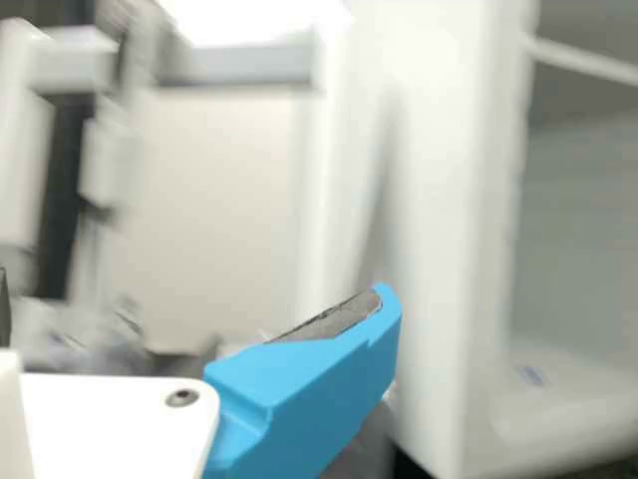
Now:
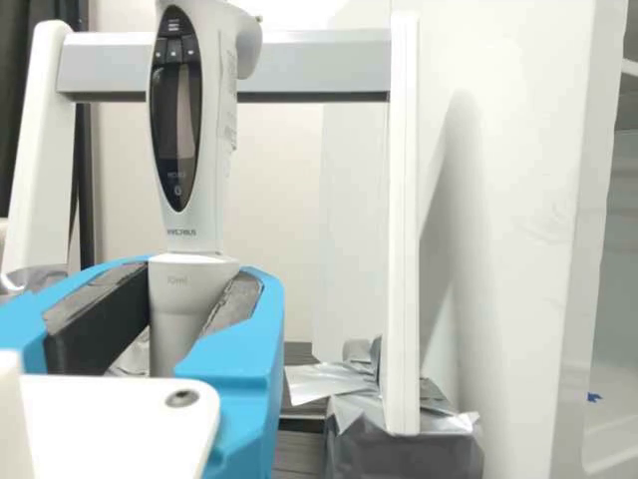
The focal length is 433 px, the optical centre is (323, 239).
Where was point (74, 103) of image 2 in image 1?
[44, 99]
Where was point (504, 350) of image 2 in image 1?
[428, 324]
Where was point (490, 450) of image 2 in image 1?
[420, 423]
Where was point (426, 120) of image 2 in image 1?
[371, 111]
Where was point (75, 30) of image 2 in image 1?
hidden
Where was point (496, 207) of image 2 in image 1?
[421, 187]
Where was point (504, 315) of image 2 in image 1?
[428, 290]
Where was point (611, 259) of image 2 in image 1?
[581, 253]
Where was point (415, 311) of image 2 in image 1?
[334, 282]
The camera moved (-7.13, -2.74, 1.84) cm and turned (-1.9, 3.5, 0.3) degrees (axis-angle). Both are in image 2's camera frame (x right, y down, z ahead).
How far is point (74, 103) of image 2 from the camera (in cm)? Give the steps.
Match in image 1: (44, 99)
Lens distortion: small
Corrected for the turn = (44, 99) rotated by (1.9, -3.5, -0.3) degrees = (1, 78)
Disparity in x = 1 - 74 = -73 px
Pixels from centre = 1 - 323 = -322 px
Depth = (focal length * move right - pixels from centre * move ahead) / disparity = (433 * (-7.13) - (-322) * 1.84) / (-73) = (-3087.29 - (-592.48)) / (-73) = -2494.81 / (-73) = 34.2 cm
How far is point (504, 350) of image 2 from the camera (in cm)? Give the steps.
Match in image 1: (428, 324)
Lens distortion: small
Corrected for the turn = (428, 324) rotated by (1.9, -3.5, -0.3) degrees = (400, 308)
Disparity in x = 400 - 504 = -104 px
Pixels from centre = 400 - 323 = 77 px
Depth = (focal length * move right - pixels from centre * move ahead) / disparity = (433 * (-7.13) - 77 * 1.84) / (-104) = (-3087.29 - 141.68) / (-104) = -3228.97 / (-104) = 31.0 cm
